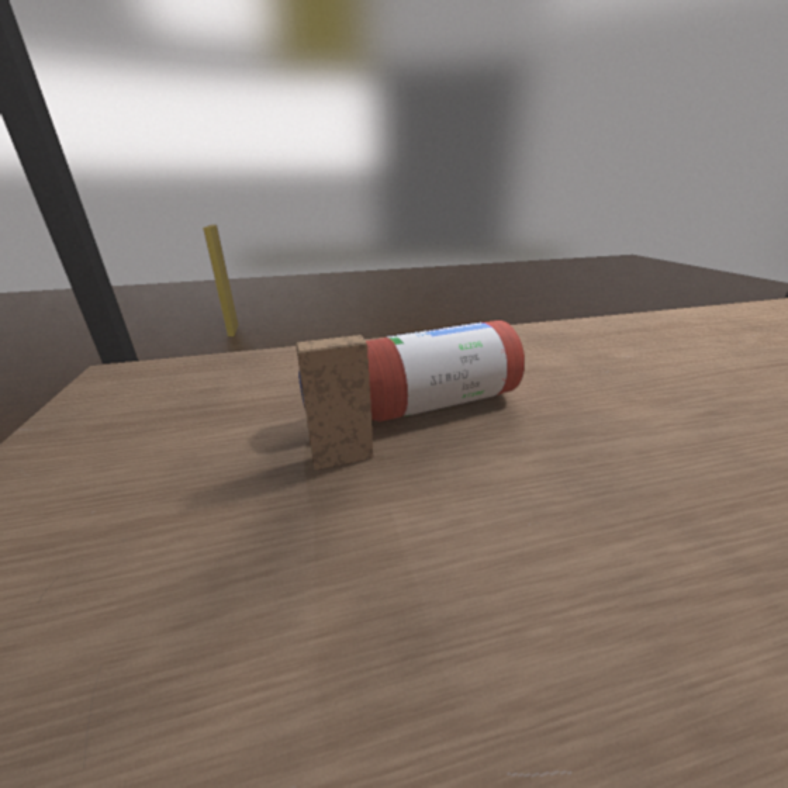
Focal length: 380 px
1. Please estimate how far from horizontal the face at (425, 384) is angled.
81°
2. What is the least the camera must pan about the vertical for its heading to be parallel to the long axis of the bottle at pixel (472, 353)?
68°
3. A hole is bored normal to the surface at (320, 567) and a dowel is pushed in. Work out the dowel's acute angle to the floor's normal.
0°
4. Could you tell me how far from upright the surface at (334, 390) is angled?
0°
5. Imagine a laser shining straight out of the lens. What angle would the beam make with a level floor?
28°
